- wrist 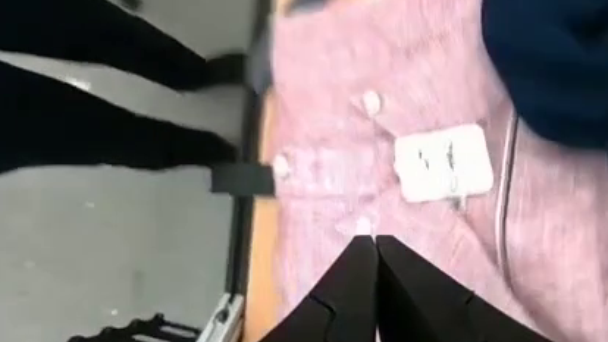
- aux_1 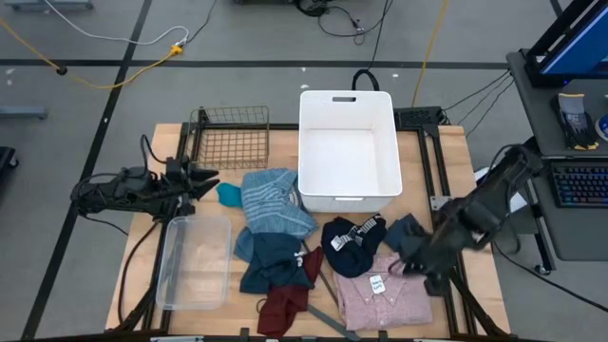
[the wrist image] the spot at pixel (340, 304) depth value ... 2.8 inches.
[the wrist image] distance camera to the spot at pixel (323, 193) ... 13.8 inches.
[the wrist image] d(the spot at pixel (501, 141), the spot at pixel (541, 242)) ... 2.4 inches.
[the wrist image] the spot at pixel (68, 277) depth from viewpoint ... 54.7 inches.
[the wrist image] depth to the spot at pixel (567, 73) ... 8.8 inches.
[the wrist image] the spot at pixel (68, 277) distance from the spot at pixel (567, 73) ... 57.6 inches.
